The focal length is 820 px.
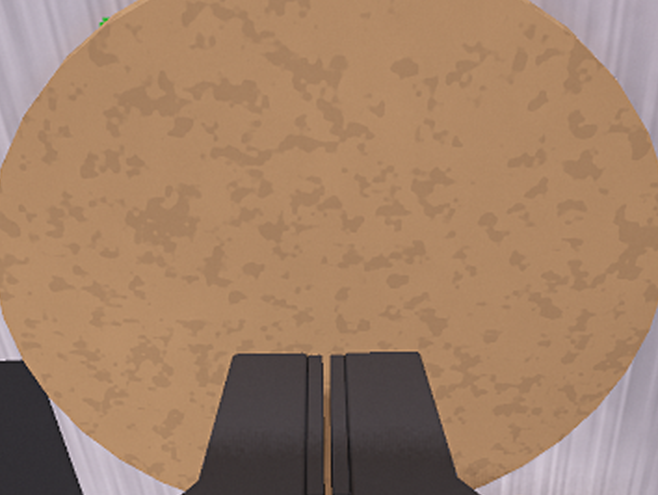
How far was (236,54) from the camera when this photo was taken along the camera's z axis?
0.102 meters

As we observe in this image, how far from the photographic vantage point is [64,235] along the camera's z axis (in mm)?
116

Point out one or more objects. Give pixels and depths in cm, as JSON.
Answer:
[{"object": "coaster", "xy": [329, 205], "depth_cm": 11.4}]

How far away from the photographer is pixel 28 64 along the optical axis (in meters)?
0.107

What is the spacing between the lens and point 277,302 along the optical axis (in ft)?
0.403

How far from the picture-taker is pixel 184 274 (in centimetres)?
12.0

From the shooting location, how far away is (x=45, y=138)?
0.108m

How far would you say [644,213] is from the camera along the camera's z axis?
115mm

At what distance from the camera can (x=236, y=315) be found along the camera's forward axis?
124mm

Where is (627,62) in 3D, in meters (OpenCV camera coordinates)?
(0.039, -0.024, 0.108)

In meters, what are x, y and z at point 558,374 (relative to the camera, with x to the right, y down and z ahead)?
(0.037, 0.021, 0.131)
